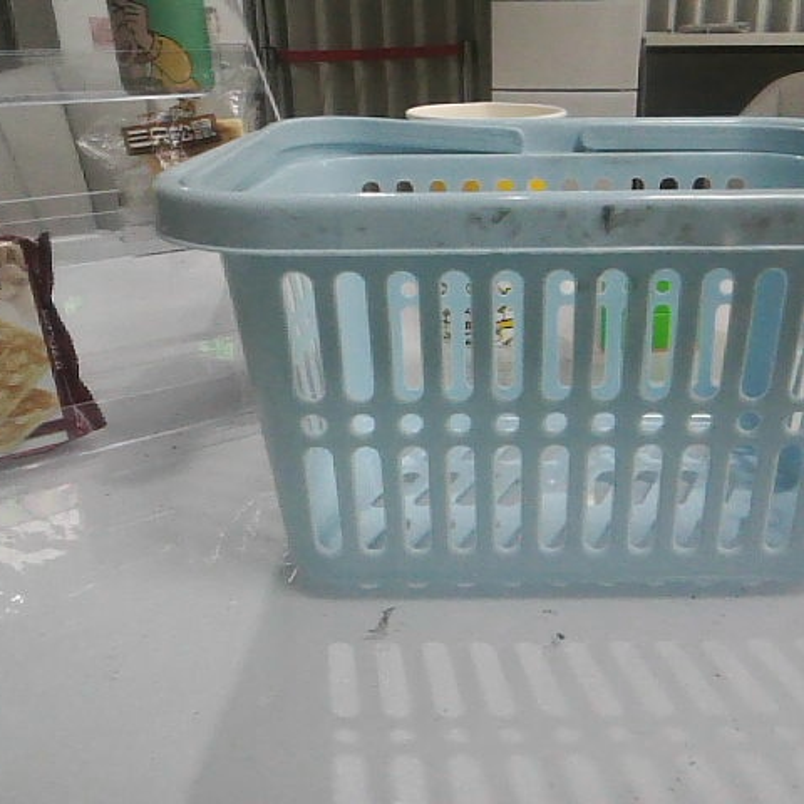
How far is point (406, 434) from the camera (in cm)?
32.8
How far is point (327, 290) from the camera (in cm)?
29.9
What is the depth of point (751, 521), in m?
0.348
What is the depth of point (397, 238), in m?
0.271
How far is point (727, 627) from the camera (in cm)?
35.1
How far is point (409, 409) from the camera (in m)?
0.322
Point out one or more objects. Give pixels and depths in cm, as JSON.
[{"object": "packaged bread clear wrapper", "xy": [123, 143], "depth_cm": 54.6}, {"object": "green yellow cartoon snack bag", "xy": [159, 46], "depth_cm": 58.5}, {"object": "yellow paper popcorn cup", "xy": [446, 113], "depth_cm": 66.8}, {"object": "brown cracker snack bag", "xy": [30, 396], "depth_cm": 47.3}]
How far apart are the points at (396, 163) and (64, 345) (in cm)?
22.8
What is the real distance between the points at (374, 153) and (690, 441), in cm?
26.4
